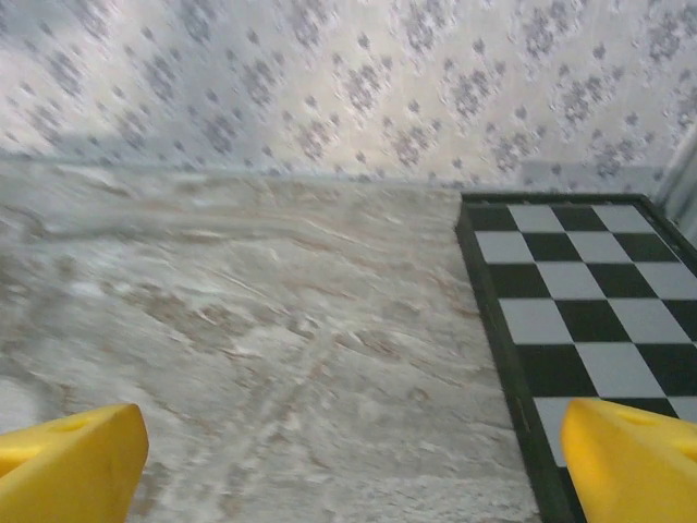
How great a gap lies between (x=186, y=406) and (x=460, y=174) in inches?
15.46

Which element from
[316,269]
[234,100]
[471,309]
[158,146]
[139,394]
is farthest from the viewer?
[158,146]

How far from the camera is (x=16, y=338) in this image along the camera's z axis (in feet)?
1.084

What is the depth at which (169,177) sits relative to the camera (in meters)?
0.510

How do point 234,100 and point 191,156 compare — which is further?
point 191,156

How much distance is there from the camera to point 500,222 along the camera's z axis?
14.90 inches

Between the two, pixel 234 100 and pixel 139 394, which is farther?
pixel 234 100

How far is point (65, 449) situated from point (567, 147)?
531mm

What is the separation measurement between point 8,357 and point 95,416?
0.315 meters

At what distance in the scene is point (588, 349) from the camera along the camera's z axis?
0.906 feet

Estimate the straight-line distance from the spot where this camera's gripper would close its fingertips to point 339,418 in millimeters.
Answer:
203

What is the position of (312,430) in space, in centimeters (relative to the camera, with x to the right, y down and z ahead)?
(-2.5, 11.0, 27.7)

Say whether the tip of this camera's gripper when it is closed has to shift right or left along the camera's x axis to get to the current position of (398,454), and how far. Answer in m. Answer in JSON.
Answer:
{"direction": "right", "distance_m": 0.029}

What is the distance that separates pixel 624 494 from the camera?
7.5 cm

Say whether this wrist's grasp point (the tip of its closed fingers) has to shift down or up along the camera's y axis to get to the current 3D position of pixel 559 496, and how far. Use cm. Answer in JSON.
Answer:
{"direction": "down", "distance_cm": 8.4}

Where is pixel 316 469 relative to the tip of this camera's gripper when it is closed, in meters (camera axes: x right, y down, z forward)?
(-0.022, 0.091, 0.166)

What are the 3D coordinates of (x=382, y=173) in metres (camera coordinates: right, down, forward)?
(0.041, -0.109, 0.528)

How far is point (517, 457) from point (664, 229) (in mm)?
253

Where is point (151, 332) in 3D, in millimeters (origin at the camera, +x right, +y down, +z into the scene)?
(-157, 56, 336)

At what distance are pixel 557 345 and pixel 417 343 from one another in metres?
0.099

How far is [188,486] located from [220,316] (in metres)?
0.133

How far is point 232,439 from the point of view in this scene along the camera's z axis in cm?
27.2

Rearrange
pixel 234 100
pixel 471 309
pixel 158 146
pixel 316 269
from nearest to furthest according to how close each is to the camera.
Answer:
pixel 471 309 < pixel 316 269 < pixel 234 100 < pixel 158 146

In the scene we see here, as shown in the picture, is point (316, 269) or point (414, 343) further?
point (316, 269)

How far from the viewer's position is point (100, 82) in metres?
0.494

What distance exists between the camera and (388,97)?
0.467m

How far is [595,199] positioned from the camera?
0.405 metres
